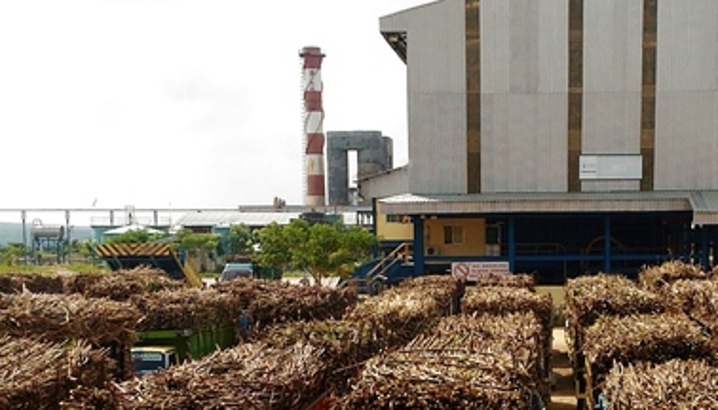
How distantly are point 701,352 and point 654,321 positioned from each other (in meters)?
1.92

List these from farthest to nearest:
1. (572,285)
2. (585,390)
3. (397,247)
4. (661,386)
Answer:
(397,247), (572,285), (585,390), (661,386)

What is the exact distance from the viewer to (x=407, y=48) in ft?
124

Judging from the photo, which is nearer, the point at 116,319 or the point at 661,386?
the point at 661,386

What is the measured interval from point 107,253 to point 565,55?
30.1 meters

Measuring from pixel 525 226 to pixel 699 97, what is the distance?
37.0ft

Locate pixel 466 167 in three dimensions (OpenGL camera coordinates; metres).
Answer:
(5.72, 1.93, -37.39)

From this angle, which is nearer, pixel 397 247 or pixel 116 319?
pixel 116 319

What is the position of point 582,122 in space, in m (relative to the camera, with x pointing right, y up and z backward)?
(11.59, 4.27, -36.36)

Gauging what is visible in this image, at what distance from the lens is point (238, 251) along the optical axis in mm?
81205

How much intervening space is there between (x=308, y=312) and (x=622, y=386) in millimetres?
11848

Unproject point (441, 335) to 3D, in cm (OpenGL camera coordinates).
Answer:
(143, -223, -1199)

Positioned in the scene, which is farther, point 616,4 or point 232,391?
point 616,4

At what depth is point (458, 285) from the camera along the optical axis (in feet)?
85.7

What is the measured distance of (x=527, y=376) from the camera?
30.6ft

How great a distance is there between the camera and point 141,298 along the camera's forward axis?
21.2m

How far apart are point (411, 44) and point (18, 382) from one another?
3092 cm

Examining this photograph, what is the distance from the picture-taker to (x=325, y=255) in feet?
139

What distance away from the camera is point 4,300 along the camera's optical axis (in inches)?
715

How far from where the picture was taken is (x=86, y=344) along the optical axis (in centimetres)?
1333

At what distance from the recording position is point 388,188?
46.8 metres

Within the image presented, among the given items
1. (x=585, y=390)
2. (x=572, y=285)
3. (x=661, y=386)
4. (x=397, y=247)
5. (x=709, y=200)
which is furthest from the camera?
(x=397, y=247)

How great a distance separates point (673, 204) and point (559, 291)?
712cm
